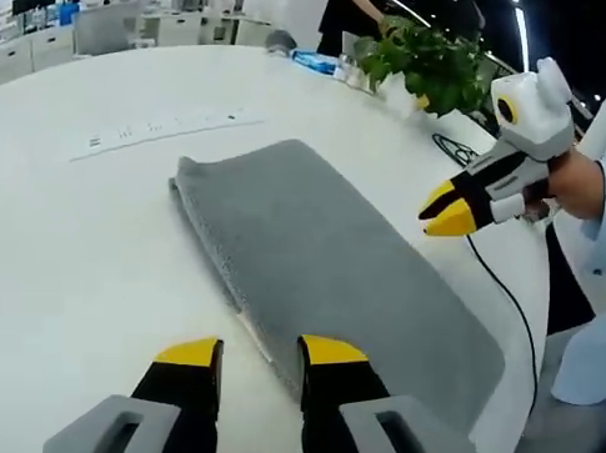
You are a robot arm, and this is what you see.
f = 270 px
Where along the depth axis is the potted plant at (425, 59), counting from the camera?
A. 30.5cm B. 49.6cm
B
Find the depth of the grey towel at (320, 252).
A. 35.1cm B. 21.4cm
B
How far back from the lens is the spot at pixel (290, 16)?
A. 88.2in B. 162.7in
A
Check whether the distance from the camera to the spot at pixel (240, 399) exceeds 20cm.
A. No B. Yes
A
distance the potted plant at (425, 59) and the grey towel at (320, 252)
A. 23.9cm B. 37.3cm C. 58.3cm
C
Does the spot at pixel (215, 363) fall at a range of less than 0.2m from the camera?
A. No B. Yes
B
